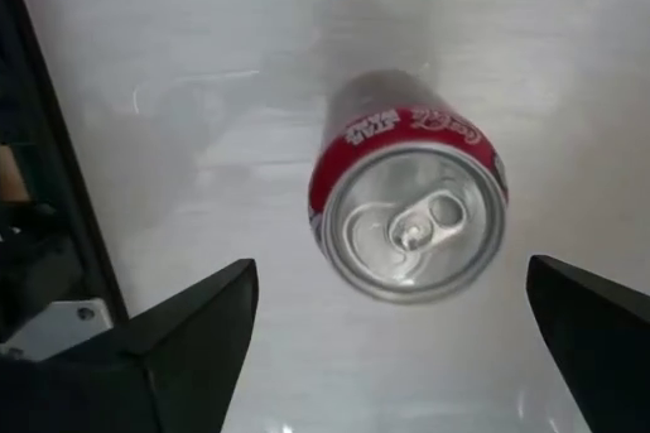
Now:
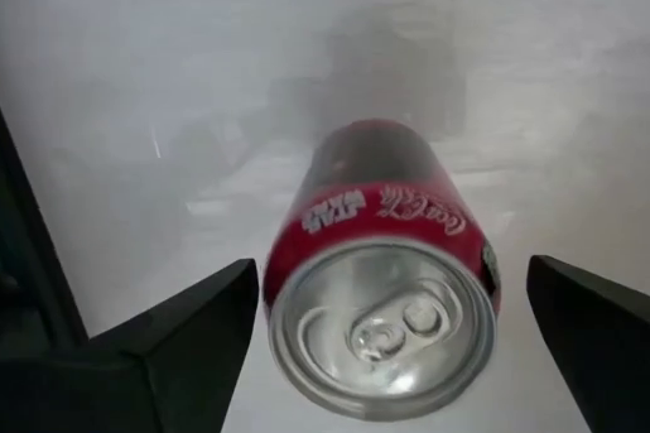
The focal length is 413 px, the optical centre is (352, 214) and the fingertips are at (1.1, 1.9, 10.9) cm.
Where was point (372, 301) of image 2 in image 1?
[405, 199]
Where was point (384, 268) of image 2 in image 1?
[415, 171]
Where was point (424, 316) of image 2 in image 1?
[447, 211]
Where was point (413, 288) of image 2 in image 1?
[437, 188]
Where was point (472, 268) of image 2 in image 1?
[488, 168]
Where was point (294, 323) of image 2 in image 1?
[341, 222]
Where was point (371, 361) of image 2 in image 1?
[404, 251]
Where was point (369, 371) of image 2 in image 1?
[401, 261]
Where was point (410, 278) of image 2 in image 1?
[435, 180]
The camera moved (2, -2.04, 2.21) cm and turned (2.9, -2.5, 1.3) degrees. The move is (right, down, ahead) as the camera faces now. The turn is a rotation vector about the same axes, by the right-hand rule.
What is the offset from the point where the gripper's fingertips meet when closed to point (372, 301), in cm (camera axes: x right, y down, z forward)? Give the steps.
Match in image 1: (405, 199)
Lens distortion: small
With the camera's turn undone = (405, 199) rotated by (-2.9, 2.5, -1.3) degrees = (423, 218)
Disparity in y = 218 - 301 = -83 px
Pixels from centre = 218 - 214 = 4 px
Depth = (focal length × move down - pixels from centre × move ahead) / disparity = (413 × (-2.04) - 4 × 2.21) / (-83) = (-842.52 - 8.84) / (-83) = -851.36 / (-83) = 10.3 cm
Right of the camera = (x - centre x) × depth / focal length = (372 - 352) × 10.3 / 413 = 0.5 cm
Down from the camera = (y - centre y) × depth / focal length = (301 - 214) × 10.3 / 413 = 2.2 cm
Offset = (right, down, depth) - fingertips = (0.5, 2.2, 10.3) - (1.1, 1.9, 10.9) = (-0.6, 0.3, -0.6) cm
Would the fingertips close on that exact spot? yes
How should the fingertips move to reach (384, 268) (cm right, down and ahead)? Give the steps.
Match in image 1: (415, 171)
Lens distortion: small
With the camera's turn undone = (415, 171) rotated by (-2.9, 2.5, -1.3) degrees = (433, 190)
Disparity in y = 190 - 268 = -78 px
Pixels from centre = 190 - 214 = -24 px
Depth = (focal length × move down - pixels from centre × move ahead) / disparity = (413 × (-2.04) - (-24) × 2.21) / (-78) = (-842.52 - (-53.04)) / (-78) = -789.48 / (-78) = 10.1 cm
Right of the camera = (x - centre x) × depth / focal length = (384 - 352) × 10.1 / 413 = 0.8 cm
Down from the camera = (y - centre y) × depth / focal length = (268 - 214) × 10.1 / 413 = 1.3 cm
Offset = (right, down, depth) - fingertips = (0.8, 1.3, 10.1) - (1.1, 1.9, 10.9) = (-0.3, -0.6, -0.8) cm
Would the fingertips close on that exact spot? yes
